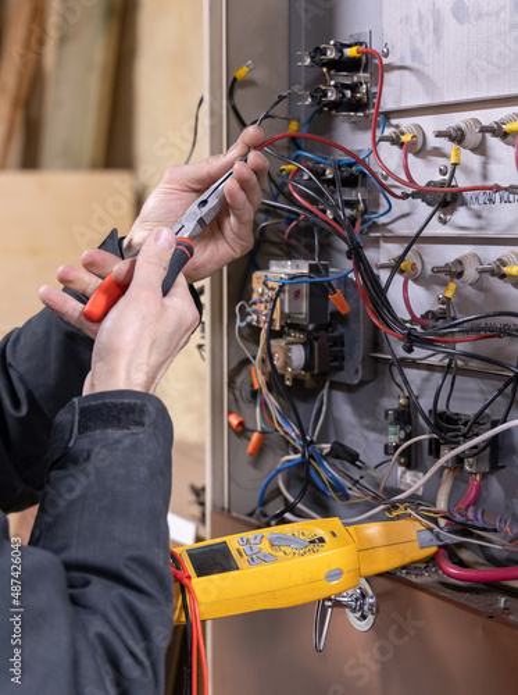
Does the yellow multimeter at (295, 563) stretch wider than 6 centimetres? yep
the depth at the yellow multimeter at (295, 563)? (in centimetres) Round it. I'd estimate 105 centimetres.
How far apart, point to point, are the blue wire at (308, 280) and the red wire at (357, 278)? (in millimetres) approx 60 millimetres
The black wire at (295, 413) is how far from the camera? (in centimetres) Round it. 124 centimetres or so.
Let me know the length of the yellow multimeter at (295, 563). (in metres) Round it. Maybe 0.24 metres.
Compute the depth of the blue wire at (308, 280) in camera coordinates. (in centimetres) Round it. About 119 centimetres from the camera.
